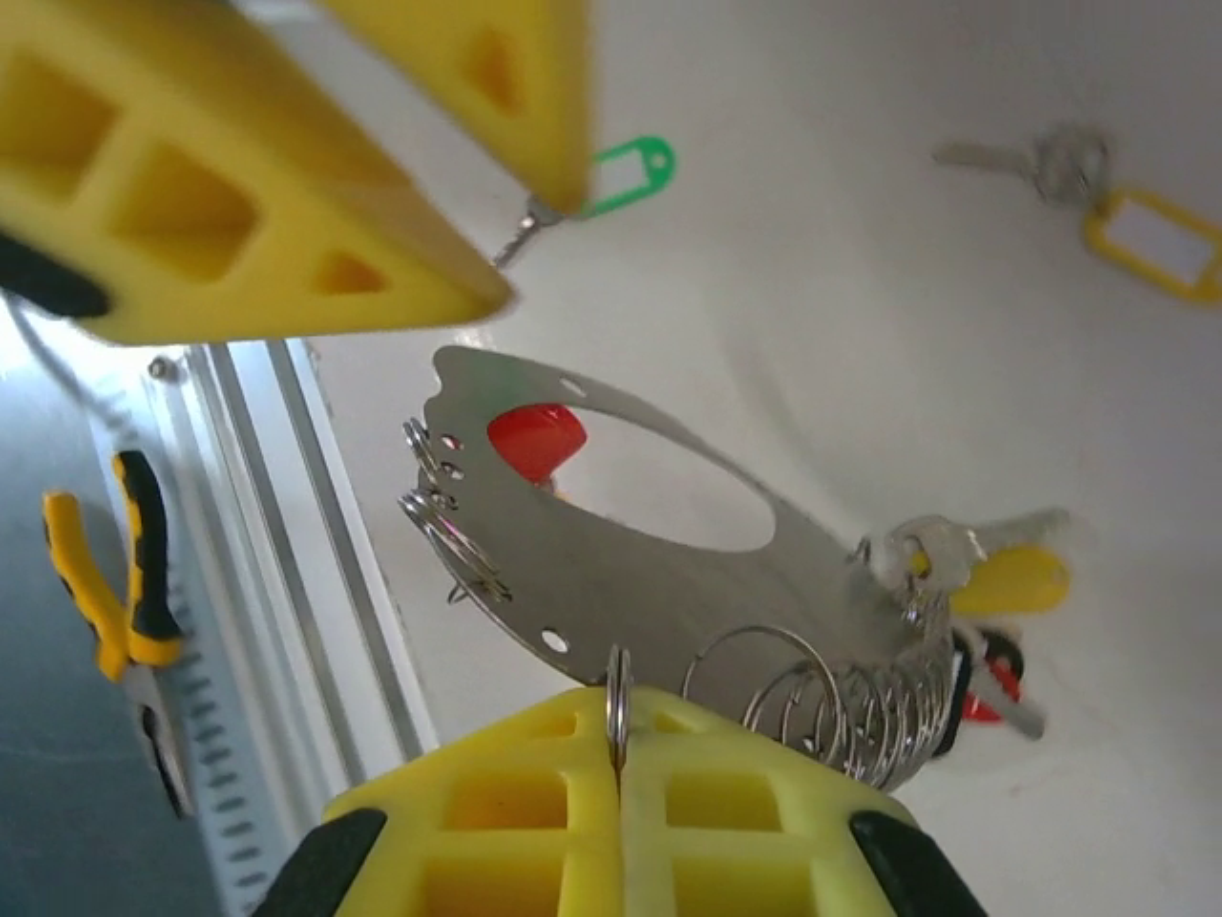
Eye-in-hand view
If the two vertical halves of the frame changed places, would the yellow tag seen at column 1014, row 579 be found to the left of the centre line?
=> yes
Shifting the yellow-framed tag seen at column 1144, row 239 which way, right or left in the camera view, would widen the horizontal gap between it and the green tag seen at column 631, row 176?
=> right
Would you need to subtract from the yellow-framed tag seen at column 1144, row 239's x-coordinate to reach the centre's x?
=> yes
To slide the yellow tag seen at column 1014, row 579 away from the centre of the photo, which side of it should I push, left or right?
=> left
